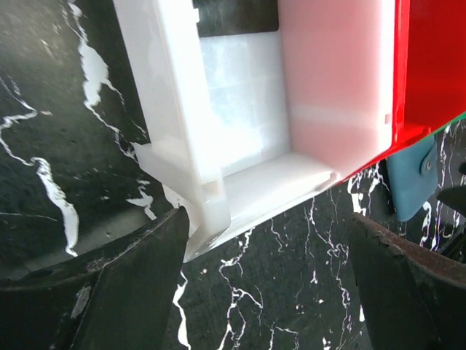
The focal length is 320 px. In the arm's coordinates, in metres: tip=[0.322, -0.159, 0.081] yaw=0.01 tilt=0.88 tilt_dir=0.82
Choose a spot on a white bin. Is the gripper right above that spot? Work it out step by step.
White bin: at (179, 131)
Where the gripper would land: (199, 183)
Error right in the image ~ -0.033 m
Error up in the image ~ 0.041 m
Image right, in the arm's axes = (cos(yaw), sin(yaw)) = (cos(0.01), sin(0.01)) = (1.000, 0.010)
Image up, in the arm's axes = (-sin(yaw), cos(yaw)) = (-0.010, 1.000)
Move = error right * image right + error up * image up = -0.033 * (1.000, 0.010) + 0.041 * (-0.010, 1.000) = (-0.033, 0.041) m
Target = tip + move = (0.322, -0.159) + (-0.033, 0.041) = (0.289, -0.118) m
Length of the move = sqrt((-0.033)**2 + 0.041**2) = 0.053 m
Lined up (within 0.02 m)? 0.053 >= 0.02, so no
